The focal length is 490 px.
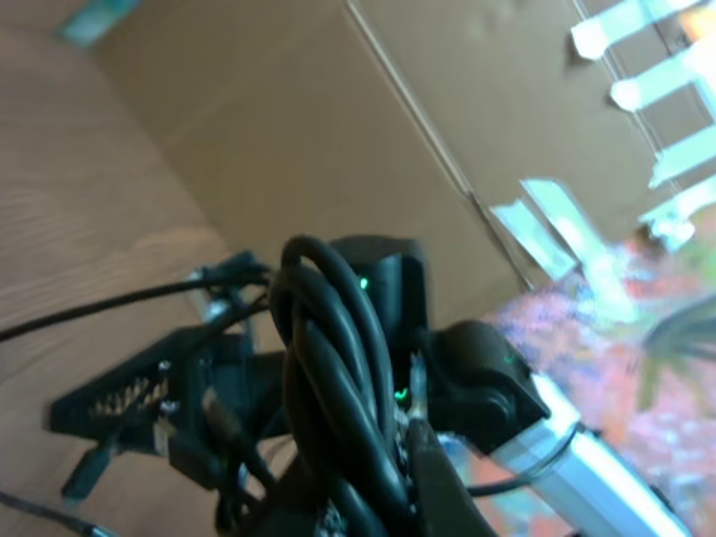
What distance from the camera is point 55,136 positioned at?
0.701 metres

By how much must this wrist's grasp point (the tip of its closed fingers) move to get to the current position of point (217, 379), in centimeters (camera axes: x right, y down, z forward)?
(-8.4, 2.9, 18.4)

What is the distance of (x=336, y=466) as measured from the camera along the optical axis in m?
0.070

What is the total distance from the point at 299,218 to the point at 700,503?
0.999 meters

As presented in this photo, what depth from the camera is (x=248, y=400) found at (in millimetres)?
282

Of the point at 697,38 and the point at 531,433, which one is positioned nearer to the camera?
the point at 531,433

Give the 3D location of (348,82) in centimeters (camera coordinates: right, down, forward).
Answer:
(-1.6, -32.1, 83.9)

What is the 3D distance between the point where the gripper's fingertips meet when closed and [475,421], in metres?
0.221

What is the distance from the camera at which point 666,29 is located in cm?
73.3

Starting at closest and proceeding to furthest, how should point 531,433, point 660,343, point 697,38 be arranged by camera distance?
point 531,433, point 697,38, point 660,343

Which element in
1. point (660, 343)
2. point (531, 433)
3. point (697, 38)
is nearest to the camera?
point (531, 433)

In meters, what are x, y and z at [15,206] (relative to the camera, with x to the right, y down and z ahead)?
(-0.392, -0.071, 0.575)

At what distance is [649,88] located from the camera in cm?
76.0

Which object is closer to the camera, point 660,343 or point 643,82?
point 643,82

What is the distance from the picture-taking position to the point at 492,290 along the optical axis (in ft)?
2.944

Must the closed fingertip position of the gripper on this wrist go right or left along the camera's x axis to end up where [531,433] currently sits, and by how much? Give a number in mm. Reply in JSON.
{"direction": "right", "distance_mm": 108}

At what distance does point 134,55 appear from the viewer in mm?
889

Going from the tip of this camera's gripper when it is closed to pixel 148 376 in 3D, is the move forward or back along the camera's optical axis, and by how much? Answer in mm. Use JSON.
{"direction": "forward", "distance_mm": 173}

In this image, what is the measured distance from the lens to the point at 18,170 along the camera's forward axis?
1.998 ft

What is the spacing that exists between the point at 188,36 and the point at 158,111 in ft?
0.469

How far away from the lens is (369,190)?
0.882 meters

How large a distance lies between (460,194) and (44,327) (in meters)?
0.641

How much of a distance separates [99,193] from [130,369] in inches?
21.13

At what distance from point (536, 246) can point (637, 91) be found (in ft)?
0.989

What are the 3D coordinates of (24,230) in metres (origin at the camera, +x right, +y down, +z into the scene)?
(-0.376, -0.043, 0.566)

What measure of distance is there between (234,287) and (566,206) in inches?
26.94

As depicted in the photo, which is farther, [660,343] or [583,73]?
[660,343]
